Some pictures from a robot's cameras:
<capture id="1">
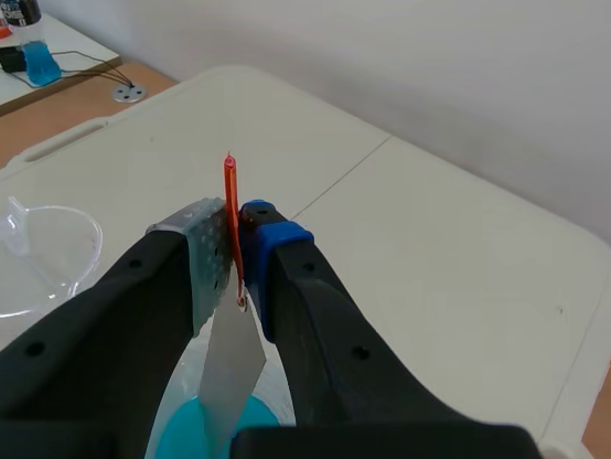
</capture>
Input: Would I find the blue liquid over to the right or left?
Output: left
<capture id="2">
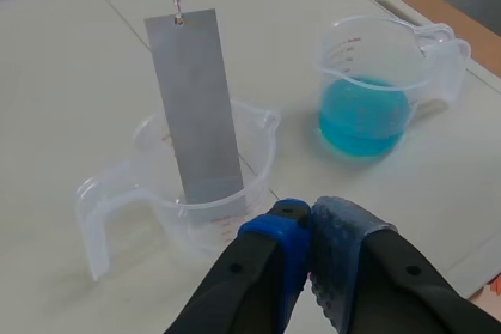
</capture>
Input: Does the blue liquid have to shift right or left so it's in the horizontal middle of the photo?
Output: left
